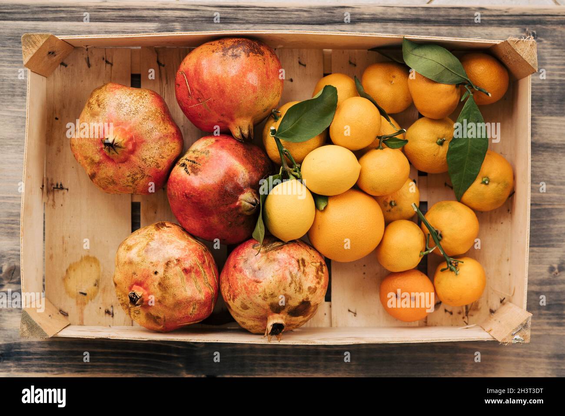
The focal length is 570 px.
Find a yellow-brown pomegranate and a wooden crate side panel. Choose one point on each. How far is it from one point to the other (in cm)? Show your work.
Yellow-brown pomegranate: at (165, 277), depth ≈ 50.6 cm
Wooden crate side panel: at (291, 335), depth ≈ 54.8 cm
Gap across the image ≈ 12.8 cm
Depth gap = 54.8 − 50.6 = 4.2 cm
Distance = √(gap across the image² + depth gap²) = √(12.8² + 4.2²) = 13.5 cm
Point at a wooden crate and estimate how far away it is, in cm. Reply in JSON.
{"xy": [111, 213], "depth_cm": 58.2}
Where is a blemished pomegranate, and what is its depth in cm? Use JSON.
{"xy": [126, 139], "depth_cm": 51.3}
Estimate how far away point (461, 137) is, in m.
0.53
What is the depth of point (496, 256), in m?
0.58
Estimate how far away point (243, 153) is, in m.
0.53
